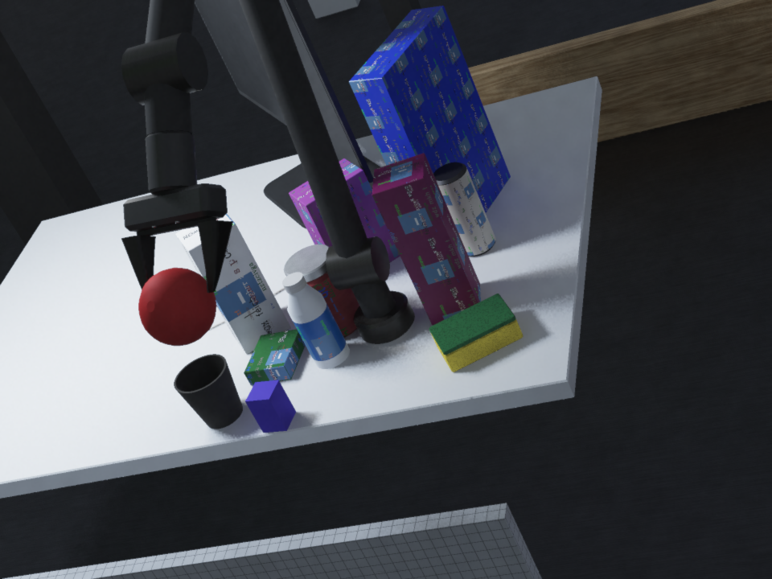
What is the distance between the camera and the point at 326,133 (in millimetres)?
1749

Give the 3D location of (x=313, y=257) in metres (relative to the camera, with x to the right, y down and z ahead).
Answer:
(-0.101, -0.044, 1.868)

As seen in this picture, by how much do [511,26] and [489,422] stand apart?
5.771 ft

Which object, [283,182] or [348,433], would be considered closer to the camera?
[348,433]

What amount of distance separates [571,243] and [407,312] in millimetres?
249

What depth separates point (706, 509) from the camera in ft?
7.271

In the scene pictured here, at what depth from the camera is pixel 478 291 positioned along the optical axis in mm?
1855

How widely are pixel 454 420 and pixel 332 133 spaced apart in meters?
0.818

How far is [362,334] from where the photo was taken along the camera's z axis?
1.861 meters

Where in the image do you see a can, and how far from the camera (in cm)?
(465, 208), 189.5 cm

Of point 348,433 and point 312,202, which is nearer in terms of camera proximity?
point 348,433

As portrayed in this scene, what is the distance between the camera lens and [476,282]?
185.8 centimetres

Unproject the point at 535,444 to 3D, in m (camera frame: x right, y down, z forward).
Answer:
(0.277, 0.286, 2.501)

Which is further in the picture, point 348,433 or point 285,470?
point 285,470

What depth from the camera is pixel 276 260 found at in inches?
84.87

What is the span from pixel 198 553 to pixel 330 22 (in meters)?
3.408

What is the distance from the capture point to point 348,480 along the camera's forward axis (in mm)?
2623

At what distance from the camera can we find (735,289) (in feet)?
8.657
